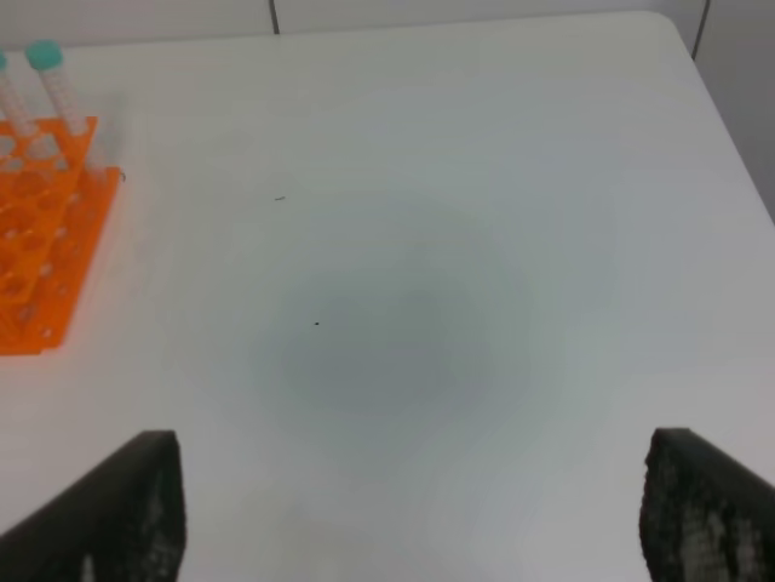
How much approach distance remains between the fingertips and the test tube seen at (44, 53)? In inches, please.
15.2 in
Which horizontal and vertical shift centers the end effector on the test tube seen at (44, 53)? In inches, please.
left by 8.5 in, up by 1.5 in
